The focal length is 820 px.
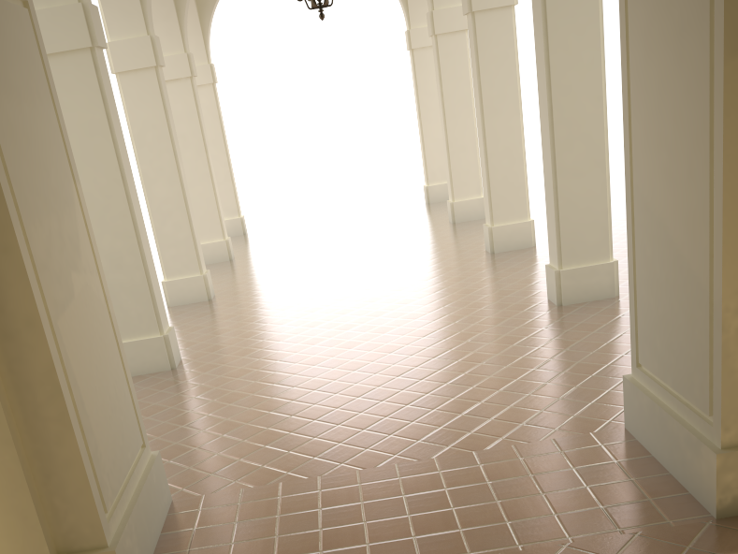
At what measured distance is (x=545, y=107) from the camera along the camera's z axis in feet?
31.4

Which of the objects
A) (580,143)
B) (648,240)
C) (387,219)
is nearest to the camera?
(648,240)

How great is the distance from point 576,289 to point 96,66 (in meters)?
5.87

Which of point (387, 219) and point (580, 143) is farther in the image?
point (387, 219)

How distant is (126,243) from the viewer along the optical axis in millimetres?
9405

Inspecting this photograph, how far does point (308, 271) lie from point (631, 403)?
361 inches

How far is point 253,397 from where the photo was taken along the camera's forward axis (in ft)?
26.9

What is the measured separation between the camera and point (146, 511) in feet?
17.4

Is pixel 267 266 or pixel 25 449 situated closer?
pixel 25 449

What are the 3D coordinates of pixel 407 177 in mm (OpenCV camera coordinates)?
(1294, -3318, 29001)

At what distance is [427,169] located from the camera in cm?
2101

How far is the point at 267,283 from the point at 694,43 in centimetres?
1023

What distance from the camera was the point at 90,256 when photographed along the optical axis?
17.7 ft

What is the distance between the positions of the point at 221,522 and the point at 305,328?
17.2 ft

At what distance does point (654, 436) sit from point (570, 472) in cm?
62

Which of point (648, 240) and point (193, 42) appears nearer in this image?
point (648, 240)

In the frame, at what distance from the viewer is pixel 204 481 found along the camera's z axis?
20.7 feet

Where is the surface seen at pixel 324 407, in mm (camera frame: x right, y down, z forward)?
(-420, 1216, 7603)

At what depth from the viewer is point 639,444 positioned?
5852mm

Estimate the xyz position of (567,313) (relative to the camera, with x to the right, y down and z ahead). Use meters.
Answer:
(2.27, 0.42, 9.53)

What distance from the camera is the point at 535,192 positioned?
65.9ft

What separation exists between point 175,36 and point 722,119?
44.9 ft

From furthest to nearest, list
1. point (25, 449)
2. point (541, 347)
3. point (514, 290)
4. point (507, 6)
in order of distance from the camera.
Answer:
point (507, 6)
point (514, 290)
point (541, 347)
point (25, 449)
